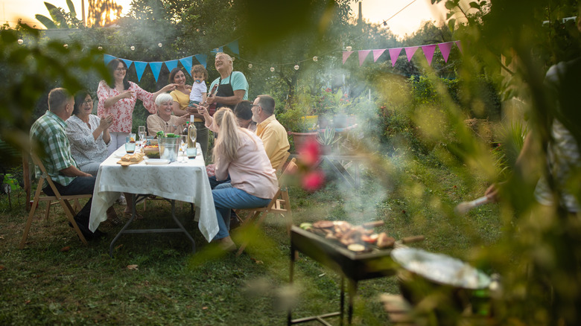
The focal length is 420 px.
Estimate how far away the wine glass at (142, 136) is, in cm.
490.6
